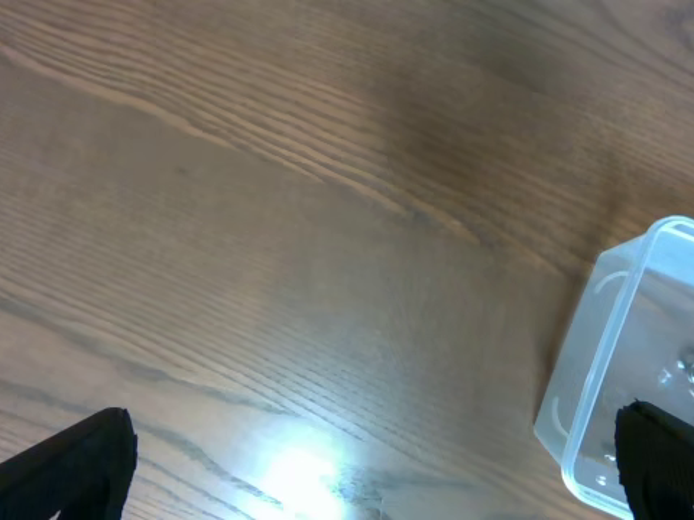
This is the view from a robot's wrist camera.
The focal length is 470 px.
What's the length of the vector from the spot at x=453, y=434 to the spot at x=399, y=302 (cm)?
11.2 centimetres

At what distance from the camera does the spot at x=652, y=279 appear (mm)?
361 millimetres

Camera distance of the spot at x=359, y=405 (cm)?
37.3 centimetres

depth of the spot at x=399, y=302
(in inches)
14.9 inches

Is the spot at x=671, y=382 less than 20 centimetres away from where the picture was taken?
nope

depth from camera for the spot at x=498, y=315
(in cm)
37.1 centimetres

